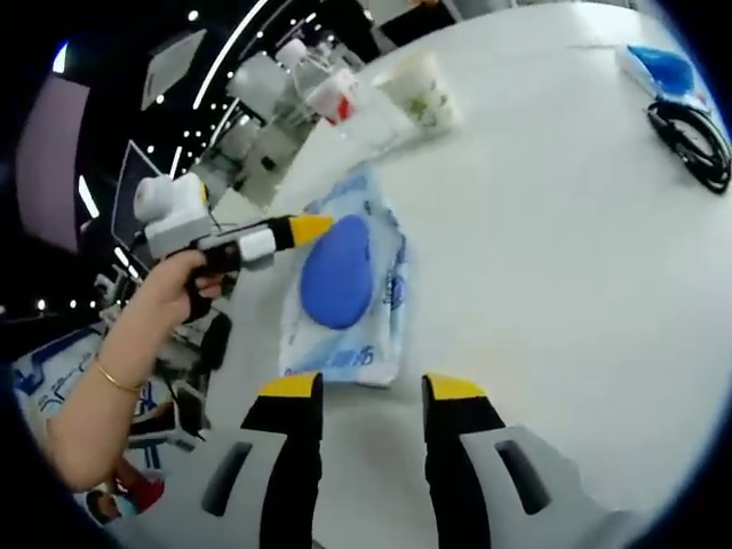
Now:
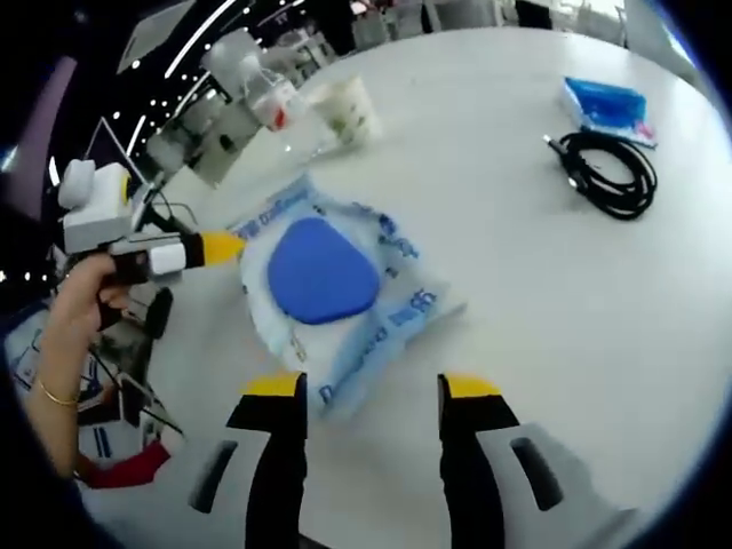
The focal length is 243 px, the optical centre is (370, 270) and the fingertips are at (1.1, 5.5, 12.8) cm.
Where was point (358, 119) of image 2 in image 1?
[440, 98]
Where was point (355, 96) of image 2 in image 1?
[433, 72]
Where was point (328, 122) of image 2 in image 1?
[403, 106]
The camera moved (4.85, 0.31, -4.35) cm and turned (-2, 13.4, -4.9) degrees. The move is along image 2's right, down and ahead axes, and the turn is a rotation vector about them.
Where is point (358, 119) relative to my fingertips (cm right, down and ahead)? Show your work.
Match in image 1: (440, 98)
Lens distortion: too large to triangulate
Depth by eye ≈ 22.9 cm
Right of the camera ≈ -1.3 cm
Down from the camera ≈ -16.5 cm
From the fingertips = (right, down, depth) - fingertips = (-1.3, -16.5, 22.9) - (1.1, 5.5, 12.8) = (-2.4, -22.0, 10.1) cm
If I closed now, would that point be between the fingertips? no
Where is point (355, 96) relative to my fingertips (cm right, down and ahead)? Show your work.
Match in image 1: (433, 72)
Lens distortion: too large to triangulate
Depth by eye ≈ 20.8 cm
Right of the camera ≈ -1.6 cm
Down from the camera ≈ -18.3 cm
From the fingertips = (right, down, depth) - fingertips = (-1.6, -18.3, 20.8) - (1.1, 5.5, 12.8) = (-2.7, -23.8, 8.0) cm
If I closed now, would that point be between the fingertips? no
